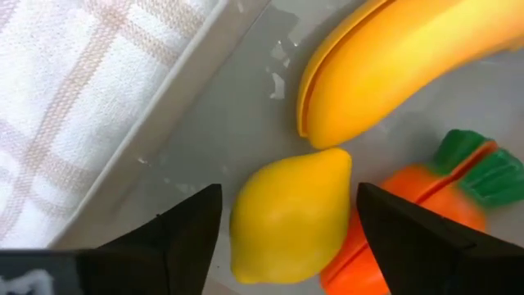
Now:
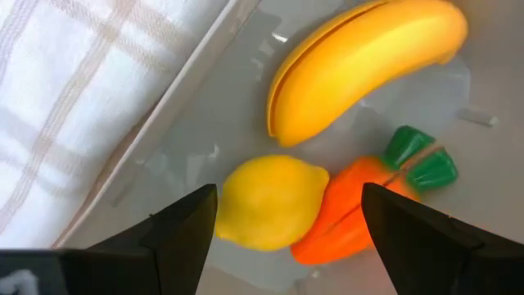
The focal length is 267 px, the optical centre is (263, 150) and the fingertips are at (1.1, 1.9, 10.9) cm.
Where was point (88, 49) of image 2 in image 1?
[89, 40]
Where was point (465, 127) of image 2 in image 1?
out of view
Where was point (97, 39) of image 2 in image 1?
[99, 27]
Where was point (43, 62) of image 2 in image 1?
[36, 55]
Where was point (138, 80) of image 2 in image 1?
[148, 77]
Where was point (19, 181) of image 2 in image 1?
[9, 198]
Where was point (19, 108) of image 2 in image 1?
[8, 112]
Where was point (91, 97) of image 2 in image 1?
[92, 97]
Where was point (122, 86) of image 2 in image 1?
[129, 84]
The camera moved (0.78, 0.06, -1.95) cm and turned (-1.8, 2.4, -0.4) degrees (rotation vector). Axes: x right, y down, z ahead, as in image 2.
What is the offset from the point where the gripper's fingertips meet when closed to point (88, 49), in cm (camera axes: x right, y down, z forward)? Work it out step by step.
Match in image 1: (89, 40)
Lens distortion: small
Without the rotation = (89, 40) rotated by (1.8, -2.4, 0.4) degrees = (71, 25)
Parallax in y = 25 - 49 = -24 px
Pixels from centre = 25 - 150 = -125 px
Depth = (focal length · move down - pixels from centre · move ahead) / parallax = (267 · 0.06 - (-125) · (-1.95)) / (-24) = (16.02 - 243.75) / (-24) = -227.73 / (-24) = 9.5 cm
Right of the camera = (x - centre x) · depth / focal length = (88 - 263) · 9.5 / 267 = -6.2 cm
Down from the camera = (y - centre y) · depth / focal length = (49 - 150) · 9.5 / 267 = -3.6 cm
From the fingertips = (right, down, depth) - fingertips = (-6.2, -3.6, 9.5) - (1.1, 1.9, 10.9) = (-7.3, -5.5, -1.4) cm
Between the fingers? no
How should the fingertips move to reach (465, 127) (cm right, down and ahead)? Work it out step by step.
Match in image 1: out of view, so can't triangulate
Depth ≈ 14.2 cm
Right of the camera ≈ 10.9 cm
Down from the camera ≈ -1.2 cm
From the fingertips = (right, down, depth) - fingertips = (10.9, -1.2, 14.2) - (1.1, 1.9, 10.9) = (9.8, -3.1, 3.3) cm
Between the fingers? no
